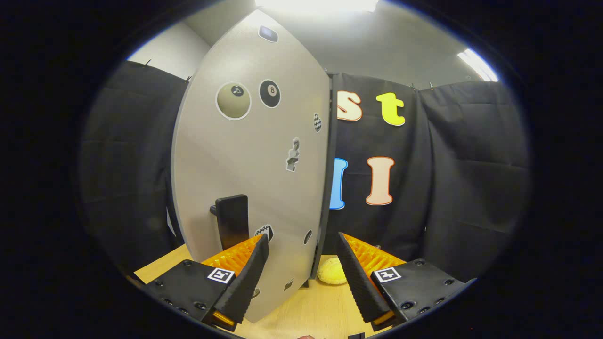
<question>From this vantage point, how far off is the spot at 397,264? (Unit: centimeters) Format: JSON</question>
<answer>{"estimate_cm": 7.8}</answer>
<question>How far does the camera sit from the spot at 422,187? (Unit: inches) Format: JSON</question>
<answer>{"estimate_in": 30.7}</answer>
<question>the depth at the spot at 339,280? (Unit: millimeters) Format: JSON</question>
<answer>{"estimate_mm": 521}</answer>
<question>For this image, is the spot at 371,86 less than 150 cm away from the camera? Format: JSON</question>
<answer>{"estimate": true}</answer>
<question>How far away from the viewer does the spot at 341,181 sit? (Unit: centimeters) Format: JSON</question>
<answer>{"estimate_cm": 86.0}</answer>
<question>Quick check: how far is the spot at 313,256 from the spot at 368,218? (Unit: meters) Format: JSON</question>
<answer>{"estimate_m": 0.512}</answer>
